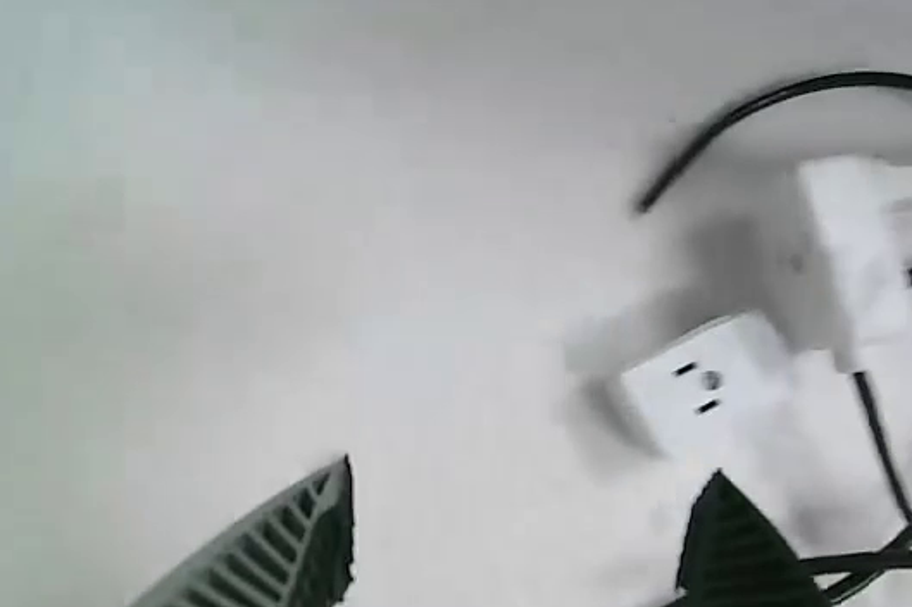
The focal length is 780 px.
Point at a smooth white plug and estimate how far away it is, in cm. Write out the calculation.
Location: (681, 399)
Endpoints: (633, 430), (784, 343)
Size in pixels = sqrt((784 - 633)**2 + (430 - 343)**2) = 174 px
Physical size ~ 5.7 cm
Distance from the camera = focal length * physical size / size in pixels = 780 * 5.7 / 174 = 25.6 cm
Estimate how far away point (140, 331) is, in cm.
28.6
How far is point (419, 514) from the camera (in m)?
0.26
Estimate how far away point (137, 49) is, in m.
0.30
